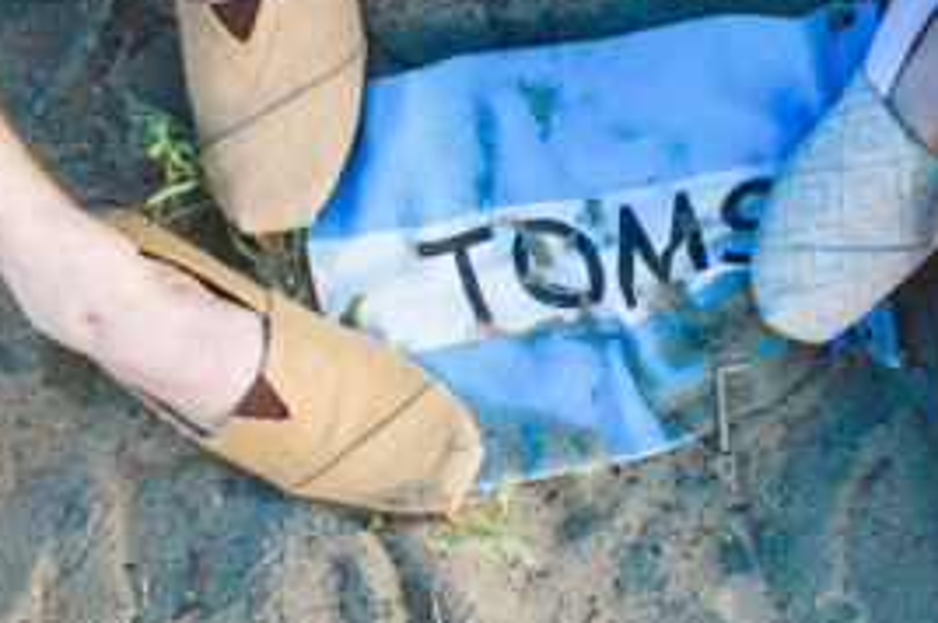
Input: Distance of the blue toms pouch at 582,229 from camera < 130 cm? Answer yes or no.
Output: yes
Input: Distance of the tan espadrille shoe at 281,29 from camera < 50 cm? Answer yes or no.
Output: no
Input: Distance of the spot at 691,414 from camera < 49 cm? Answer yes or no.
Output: no
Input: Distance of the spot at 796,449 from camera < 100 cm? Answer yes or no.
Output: yes
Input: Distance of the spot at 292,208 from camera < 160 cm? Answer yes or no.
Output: yes
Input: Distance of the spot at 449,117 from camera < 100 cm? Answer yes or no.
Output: yes
